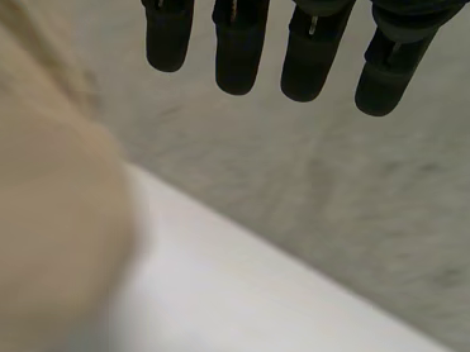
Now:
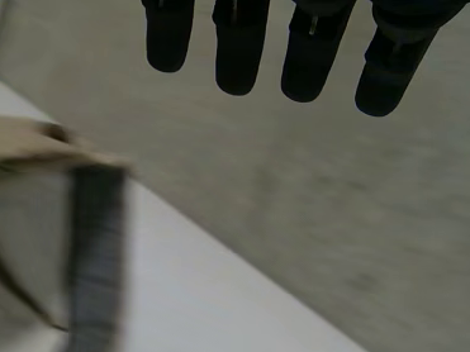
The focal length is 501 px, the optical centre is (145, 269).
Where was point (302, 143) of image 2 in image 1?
[356, 129]
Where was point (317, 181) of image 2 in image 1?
[377, 169]
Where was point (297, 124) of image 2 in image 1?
[348, 109]
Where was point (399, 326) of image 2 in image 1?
out of view
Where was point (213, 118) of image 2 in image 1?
[252, 113]
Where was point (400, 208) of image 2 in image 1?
out of view
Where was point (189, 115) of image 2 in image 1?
[225, 114]
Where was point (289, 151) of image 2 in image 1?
[342, 139]
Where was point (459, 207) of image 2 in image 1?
out of view
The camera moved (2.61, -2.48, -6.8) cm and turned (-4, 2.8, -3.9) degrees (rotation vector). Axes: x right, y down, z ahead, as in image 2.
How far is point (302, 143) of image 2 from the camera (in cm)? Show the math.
Same point in image 1: (356, 129)
Lens distortion: small
Corrected for the turn = (356, 129) rotated by (4, -2.8, 3.9) degrees = (342, 108)
Shift in x = 342 - 302 = 40 px
Pixels from centre = 342 - 145 = 197 px
Depth = (focal length * move right - pixels from centre * move ahead) / shift = (501 * 2.61 - 197 * (-6.8)) / 40 = (1307.61 - (-1339.6)) / 40 = 2647.21 / 40 = 66.2 cm
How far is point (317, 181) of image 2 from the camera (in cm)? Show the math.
Same point in image 1: (377, 169)
Lens distortion: small
Corrected for the turn = (377, 169) rotated by (4, -2.8, 3.9) degrees = (359, 150)
Shift in x = 359 - 317 = 42 px
Pixels from centre = 359 - 145 = 214 px
Depth = (focal length * move right - pixels from centre * move ahead) / shift = (501 * 2.61 - 214 * (-6.8)) / 42 = (1307.61 - (-1455.2)) / 42 = 2762.81 / 42 = 65.8 cm
